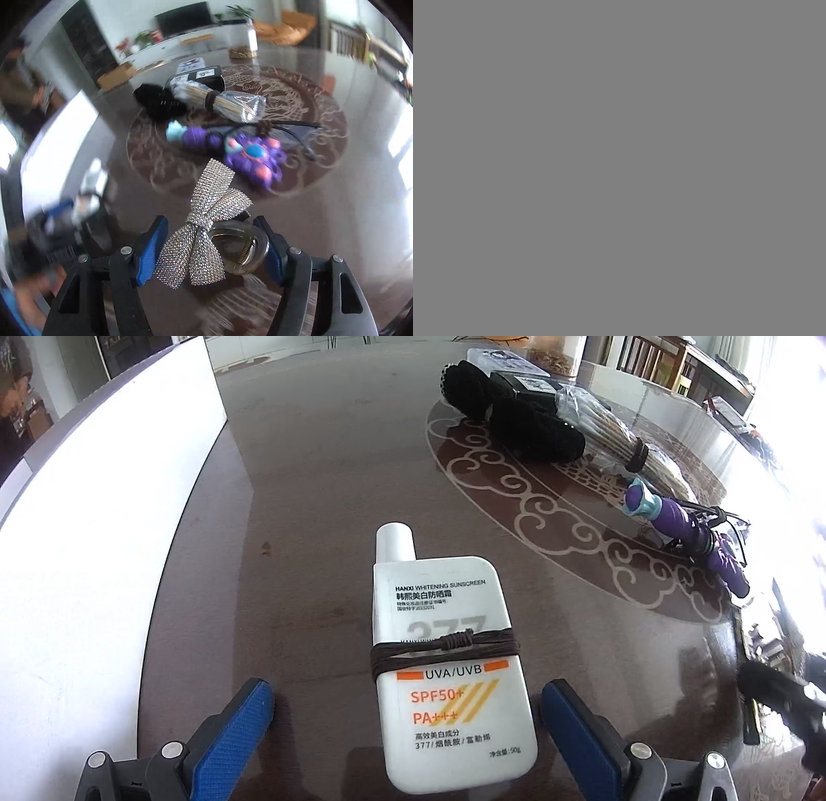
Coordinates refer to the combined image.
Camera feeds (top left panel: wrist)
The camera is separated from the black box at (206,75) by 23 centimetres.
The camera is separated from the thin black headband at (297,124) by 17 centimetres.
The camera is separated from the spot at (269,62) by 29 centimetres.
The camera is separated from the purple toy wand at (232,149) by 15 centimetres.
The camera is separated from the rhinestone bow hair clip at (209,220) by 10 centimetres.
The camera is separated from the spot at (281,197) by 13 centimetres.
